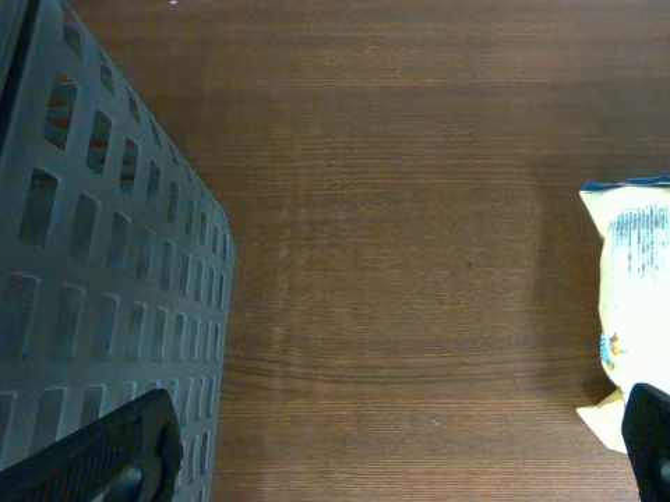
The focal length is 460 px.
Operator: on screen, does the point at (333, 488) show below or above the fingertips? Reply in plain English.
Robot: In the photo, the point at (333, 488) is below the fingertips.
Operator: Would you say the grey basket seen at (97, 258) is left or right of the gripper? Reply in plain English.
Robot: To line up with the grey basket seen at (97, 258), the gripper must shift left.
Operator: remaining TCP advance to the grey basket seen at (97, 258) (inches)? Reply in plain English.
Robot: Looking down the gripper's axis, the fingertips are behind the grey basket seen at (97, 258) by 3.3 inches.
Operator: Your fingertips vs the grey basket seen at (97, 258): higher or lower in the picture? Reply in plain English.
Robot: The fingertips are lower in the picture.
